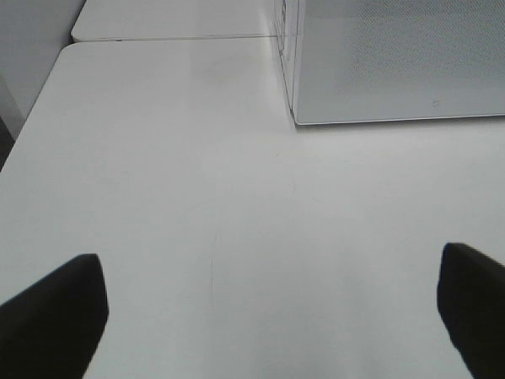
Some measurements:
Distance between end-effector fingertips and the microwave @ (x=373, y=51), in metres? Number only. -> 0.399
